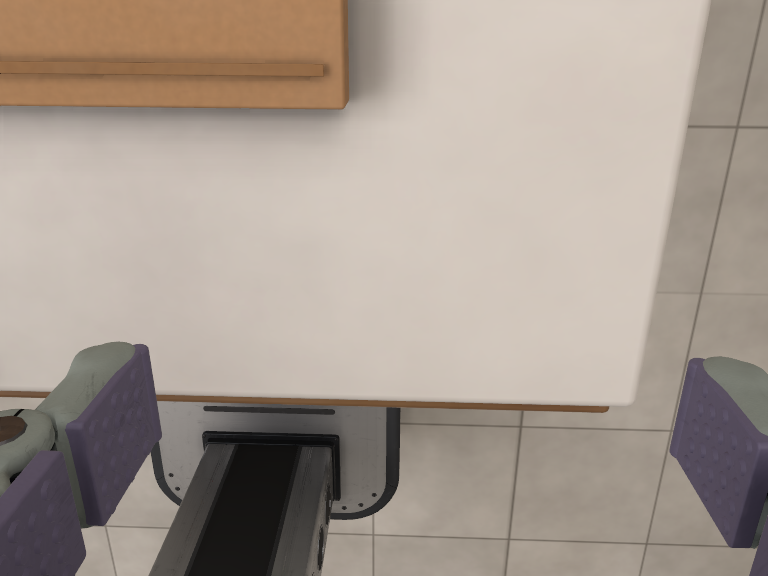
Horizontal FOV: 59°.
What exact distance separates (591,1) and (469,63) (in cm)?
6.9

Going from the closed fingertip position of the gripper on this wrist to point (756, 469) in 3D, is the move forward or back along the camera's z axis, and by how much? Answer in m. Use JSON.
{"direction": "back", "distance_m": 0.030}

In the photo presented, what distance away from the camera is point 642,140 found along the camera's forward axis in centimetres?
37.6

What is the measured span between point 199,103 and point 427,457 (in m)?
1.154

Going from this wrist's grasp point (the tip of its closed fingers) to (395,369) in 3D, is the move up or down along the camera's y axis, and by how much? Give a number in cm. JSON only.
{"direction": "down", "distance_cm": 3.2}

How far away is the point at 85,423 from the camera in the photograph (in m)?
0.111

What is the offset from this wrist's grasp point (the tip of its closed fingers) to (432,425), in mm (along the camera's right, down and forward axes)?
(92, 257, 1225)

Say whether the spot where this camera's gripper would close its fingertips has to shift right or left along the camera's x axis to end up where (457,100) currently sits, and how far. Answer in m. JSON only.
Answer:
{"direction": "right", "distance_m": 0.035}

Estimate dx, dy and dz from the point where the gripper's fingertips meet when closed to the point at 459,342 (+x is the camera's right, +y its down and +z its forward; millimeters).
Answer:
(43, 13, 295)

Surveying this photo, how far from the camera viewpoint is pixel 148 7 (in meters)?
0.331

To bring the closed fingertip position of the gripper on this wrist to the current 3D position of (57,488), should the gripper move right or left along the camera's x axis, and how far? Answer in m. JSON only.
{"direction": "left", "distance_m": 0.056}

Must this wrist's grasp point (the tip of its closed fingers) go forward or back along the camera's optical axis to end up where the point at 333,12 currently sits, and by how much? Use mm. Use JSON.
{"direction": "forward", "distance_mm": 191}

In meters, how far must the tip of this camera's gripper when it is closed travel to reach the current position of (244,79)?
0.255

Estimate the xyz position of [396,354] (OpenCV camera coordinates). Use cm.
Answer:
(0.8, 4.3, 43.8)

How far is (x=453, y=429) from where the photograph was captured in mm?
1365

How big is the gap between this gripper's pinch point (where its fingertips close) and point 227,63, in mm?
255

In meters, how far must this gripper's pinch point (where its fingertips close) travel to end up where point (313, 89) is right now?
0.244

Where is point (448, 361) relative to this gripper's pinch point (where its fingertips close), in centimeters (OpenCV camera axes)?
(3.6, 2.6, 30.1)

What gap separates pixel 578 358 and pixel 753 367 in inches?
12.39

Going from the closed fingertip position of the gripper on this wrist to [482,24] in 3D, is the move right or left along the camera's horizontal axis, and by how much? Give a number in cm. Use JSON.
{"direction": "right", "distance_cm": 4.6}
